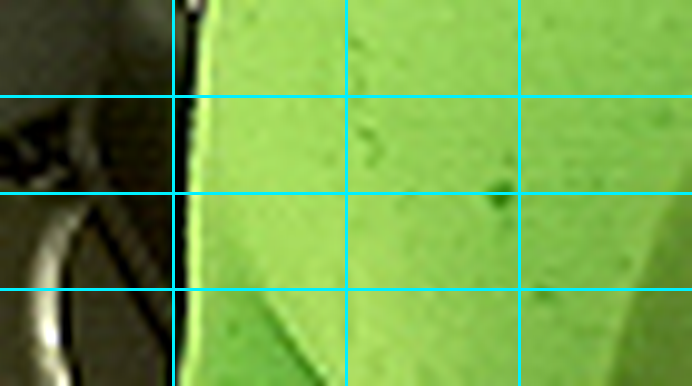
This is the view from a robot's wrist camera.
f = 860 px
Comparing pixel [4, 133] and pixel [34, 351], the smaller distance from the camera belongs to pixel [34, 351].
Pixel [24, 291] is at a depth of 29 cm.
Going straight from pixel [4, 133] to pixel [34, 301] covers 14 cm.
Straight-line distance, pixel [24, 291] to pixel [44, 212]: 3 cm.
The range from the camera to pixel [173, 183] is 32 cm.
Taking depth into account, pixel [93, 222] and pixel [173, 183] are 3 cm apart.
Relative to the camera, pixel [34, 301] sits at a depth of 29 cm.
